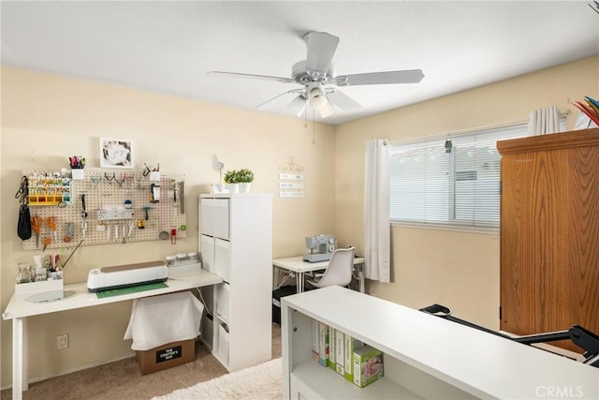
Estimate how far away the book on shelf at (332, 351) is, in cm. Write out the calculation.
Endpoints: (332, 327), (332, 369)
True size ≈ 18.3 cm
Apparent size = 369 − 327 = 42 px
Focal length ≈ 320 px
Distance from the camera = focal length × true size / apparent size = 320 × 18.3 / 42 = 139.4 cm
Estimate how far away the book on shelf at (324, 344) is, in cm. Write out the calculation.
Endpoints: (323, 324), (323, 366)
True size ≈ 19.2 cm
Apparent size = 366 − 324 = 42 px
Distance from the camera = focal length × true size / apparent size = 320 × 19.2 / 42 = 146.3 cm
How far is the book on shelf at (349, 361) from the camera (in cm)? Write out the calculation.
Endpoints: (352, 337), (352, 382)
True size ≈ 18.6 cm
Apparent size = 382 − 337 = 45 px
Distance from the camera = focal length × true size / apparent size = 320 × 18.6 / 45 = 132.3 cm
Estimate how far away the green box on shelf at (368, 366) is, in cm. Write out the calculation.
Endpoints: (364, 345), (364, 387)
True size ≈ 17.1 cm
Apparent size = 387 − 345 = 42 px
Distance from the camera = focal length × true size / apparent size = 320 × 17.1 / 42 = 130.3 cm
